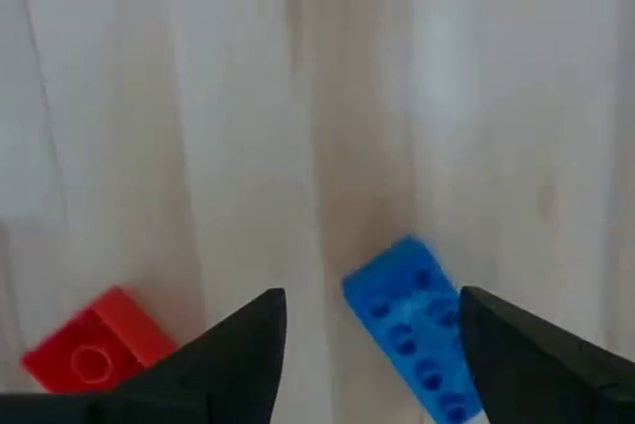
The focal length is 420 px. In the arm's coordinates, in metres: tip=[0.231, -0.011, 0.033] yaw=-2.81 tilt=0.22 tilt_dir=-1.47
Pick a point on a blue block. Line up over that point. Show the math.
Blue block: pixel (402, 296)
Where the gripper would land: (360, 271)
Offset right in the image ≈ 0.013 m
Offset up in the image ≈ -0.006 m
Image right, in the arm's axes = (cos(yaw), sin(yaw)) = (cos(-2.81), sin(-2.81)) = (-0.946, -0.326)
Image up, in the arm's axes = (-sin(yaw), cos(yaw)) = (0.326, -0.946)
Move = offset right × image right + offset up × image up = 0.013 × (-0.946, -0.326) + (-0.006) × (0.326, -0.946) = (-0.014, 0.001) m
Goal = tip + move = (0.231, -0.011) + (-0.014, 0.001) = (0.217, -0.010) m
Distance to move = √((-0.014)² + 0.001²) = 0.014 m
Lined up before the move (within 0.02 m)? 0.014 < 0.02, so yes
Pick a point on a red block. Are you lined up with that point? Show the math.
Red block: pixel (110, 343)
Where the gripper would land: (360, 271)
Offset right in the image ≈ -0.083 m
Offset up in the image ≈ -0.021 m
Image right, in the arm's axes = (cos(yaw), sin(yaw)) = (cos(-2.81), sin(-2.81)) = (-0.946, -0.326)
Image up, in the arm's axes = (-sin(yaw), cos(yaw)) = (0.326, -0.946)
Move = offset right × image right + offset up × image up = -0.083 × (-0.946, -0.326) + (-0.021) × (0.326, -0.946) = (0.072, 0.047) m
Goal = tip + move = (0.231, -0.011) + (0.072, 0.047) = (0.303, 0.036) m
Distance to move = √(0.072² + 0.047²) = 0.086 m
Lined up (within 0.02 m)? 0.086 ≥ 0.02, so no
